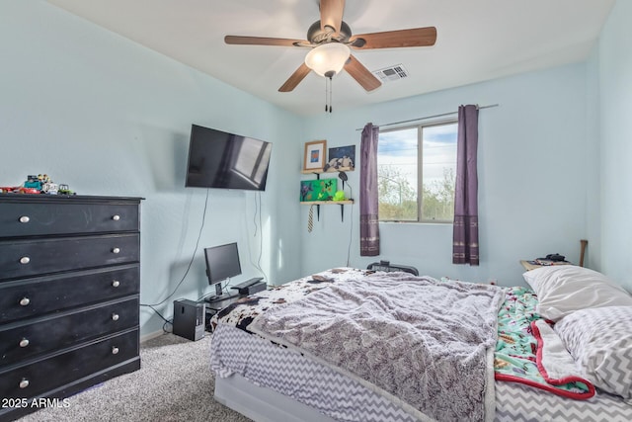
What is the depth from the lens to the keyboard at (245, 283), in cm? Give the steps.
Opposite edges: (233, 289), (262, 277)
True size across the line of sight ≈ 35.5 cm
Size in pixels = √((262 − 233)² + (289 − 277)²) = 31 px
Focal length ≈ 300 px
Distance = focal length × true size ÷ size in pixels = 300 × 35.5 ÷ 31 = 343.5 cm
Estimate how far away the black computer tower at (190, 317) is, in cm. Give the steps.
Opposite edges: (189, 299), (189, 340)
True size across the line of sight ≈ 36.6 cm
Size in pixels = 340 − 299 = 41 px
Distance = focal length × true size ÷ size in pixels = 300 × 36.6 ÷ 41 = 267.8 cm
